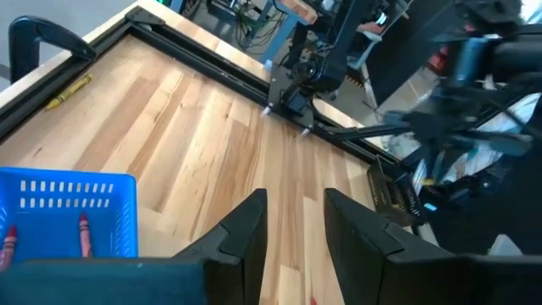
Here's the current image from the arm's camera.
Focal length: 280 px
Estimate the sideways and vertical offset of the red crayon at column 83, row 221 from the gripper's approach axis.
Move the gripper 21.1 centimeters to the left and 10.9 centimeters down.
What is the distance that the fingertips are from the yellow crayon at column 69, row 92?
approx 40.3 centimeters
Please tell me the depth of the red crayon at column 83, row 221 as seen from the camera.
The depth is 28.8 centimeters.
